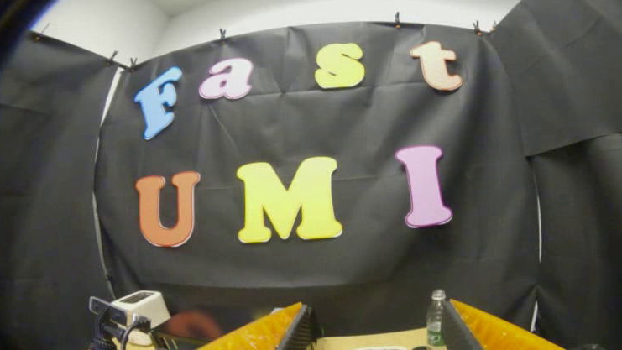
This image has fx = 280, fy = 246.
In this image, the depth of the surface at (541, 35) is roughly 23 in.
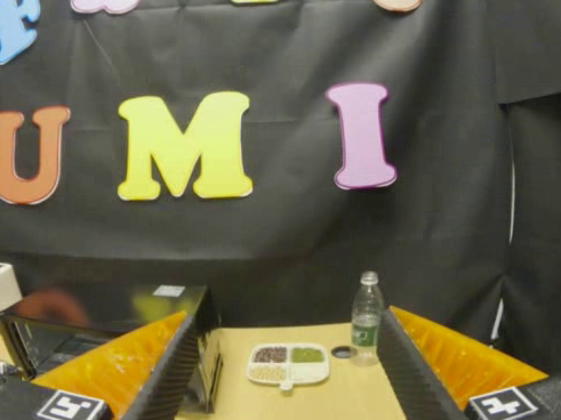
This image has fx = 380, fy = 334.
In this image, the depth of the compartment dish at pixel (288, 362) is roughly 27 in.
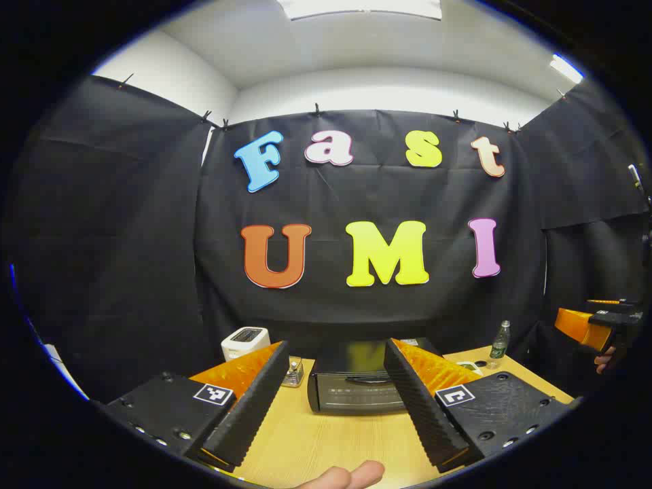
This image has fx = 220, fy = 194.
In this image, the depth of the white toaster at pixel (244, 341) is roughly 23 in.
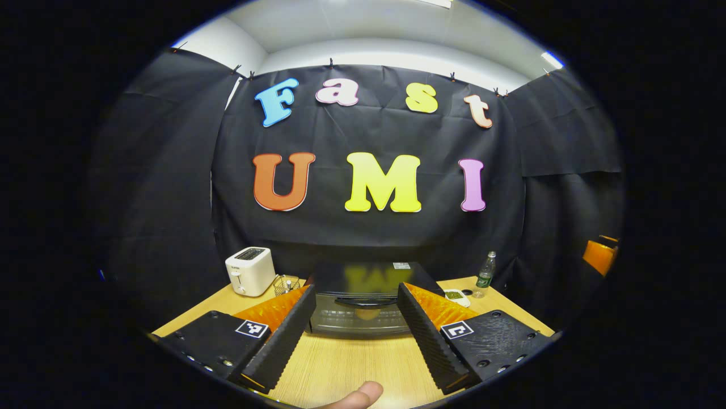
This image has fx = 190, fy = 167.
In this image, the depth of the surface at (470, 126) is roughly 29 in.
